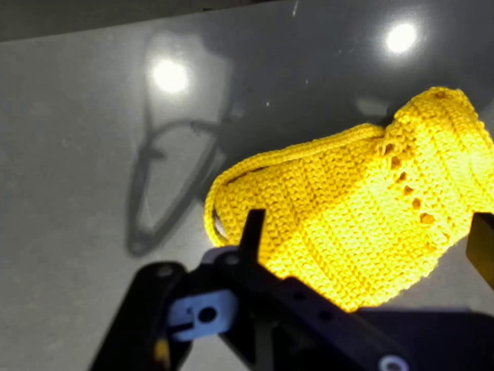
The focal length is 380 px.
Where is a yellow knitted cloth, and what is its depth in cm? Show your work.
Location: (369, 194)
Edges: (332, 135), (393, 296)
Apparent size = √((393 − 332)² + (296 − 135)²) = 172 px
Actual size ≈ 16.3 cm
Distance from the camera = focal length × actual size / apparent size = 380 × 16.3 / 172 = 36.0 cm
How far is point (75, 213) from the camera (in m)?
0.353
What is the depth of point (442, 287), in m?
0.393
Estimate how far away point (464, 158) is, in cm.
35.4
